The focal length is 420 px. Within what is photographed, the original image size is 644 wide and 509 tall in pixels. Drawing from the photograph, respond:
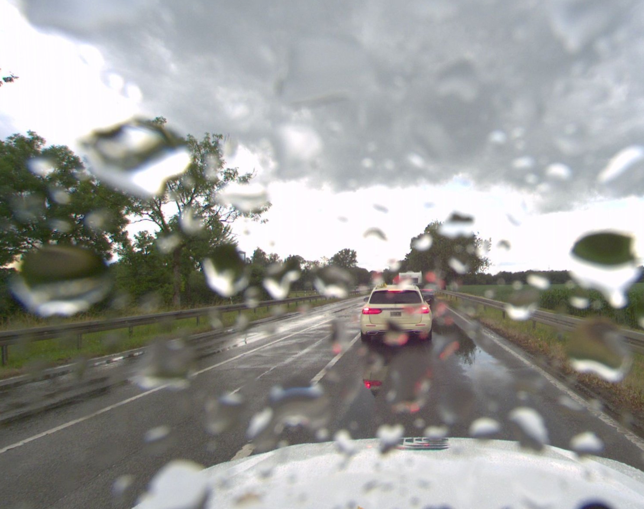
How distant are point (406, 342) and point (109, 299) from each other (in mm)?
33503

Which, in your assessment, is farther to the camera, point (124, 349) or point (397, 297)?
point (124, 349)

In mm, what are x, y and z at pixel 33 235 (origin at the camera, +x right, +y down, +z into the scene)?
(-17210, -1017, 30440)

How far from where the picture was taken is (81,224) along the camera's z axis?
30.4 m

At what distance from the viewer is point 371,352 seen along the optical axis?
376 inches

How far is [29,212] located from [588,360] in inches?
1282

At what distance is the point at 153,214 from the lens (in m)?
23.6

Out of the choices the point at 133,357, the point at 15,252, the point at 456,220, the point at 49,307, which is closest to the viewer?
the point at 133,357

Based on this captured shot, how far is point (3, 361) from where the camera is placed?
35.3 ft

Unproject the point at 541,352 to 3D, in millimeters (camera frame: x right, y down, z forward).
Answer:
(4485, 1967, 7755)

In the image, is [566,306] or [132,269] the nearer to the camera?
[566,306]

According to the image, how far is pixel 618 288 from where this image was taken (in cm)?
2213

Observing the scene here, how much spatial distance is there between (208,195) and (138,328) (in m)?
10.3

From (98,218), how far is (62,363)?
2314cm

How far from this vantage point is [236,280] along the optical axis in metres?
56.5

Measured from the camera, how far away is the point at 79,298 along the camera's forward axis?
35756 millimetres

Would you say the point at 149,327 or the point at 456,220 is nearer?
the point at 149,327

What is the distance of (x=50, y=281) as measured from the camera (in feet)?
112

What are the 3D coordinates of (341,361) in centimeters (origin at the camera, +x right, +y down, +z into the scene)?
(43, 206, 816)

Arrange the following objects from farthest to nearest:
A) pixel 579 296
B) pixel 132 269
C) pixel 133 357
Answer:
1. pixel 132 269
2. pixel 579 296
3. pixel 133 357

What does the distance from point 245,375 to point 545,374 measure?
507 centimetres

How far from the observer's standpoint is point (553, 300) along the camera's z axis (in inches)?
1162

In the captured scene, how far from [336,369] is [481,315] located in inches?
410
